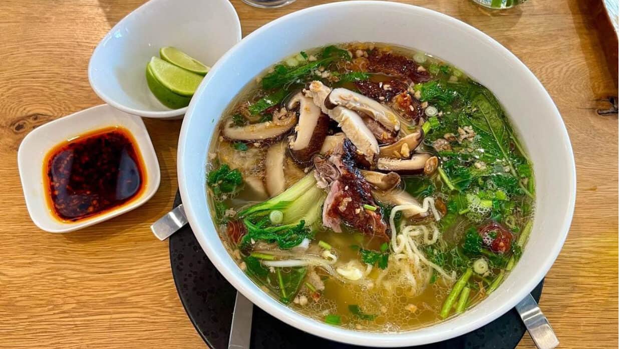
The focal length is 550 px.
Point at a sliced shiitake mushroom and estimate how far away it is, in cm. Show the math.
Pixel: (363, 106)
Edges: (330, 93), (400, 122)
Apparent span = √((400 − 330)² + (122 − 93)²) = 76 px
Real span ≈ 4.5 cm
Distance from the camera = focal length × real span / apparent span = 550 × 4.5 / 76 = 32.6 cm
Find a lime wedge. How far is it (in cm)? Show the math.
Pixel: (175, 77)
Edges: (148, 63), (197, 88)
Apparent span = √((197 − 148)² + (88 − 63)²) = 55 px
Real span ≈ 3.6 cm
Distance from the camera = focal length × real span / apparent span = 550 × 3.6 / 55 = 36.0 cm
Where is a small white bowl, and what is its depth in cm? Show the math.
Pixel: (67, 132)
Edges: (22, 187), (147, 132)
Apparent span = √((147 − 22)² + (187 − 132)²) = 137 px
Real span ≈ 9.2 cm
Distance from the camera = focal length × real span / apparent span = 550 × 9.2 / 137 = 36.9 cm
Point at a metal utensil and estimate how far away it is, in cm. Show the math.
Pixel: (169, 223)
Edges: (155, 235), (184, 211)
Apparent span = √((184 − 155)² + (235 − 211)²) = 38 px
Real span ≈ 2.3 cm
Distance from the camera = focal length × real span / apparent span = 550 × 2.3 / 38 = 33.3 cm
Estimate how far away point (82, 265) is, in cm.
35.2
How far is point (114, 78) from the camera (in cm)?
37.8
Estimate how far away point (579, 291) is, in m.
0.341
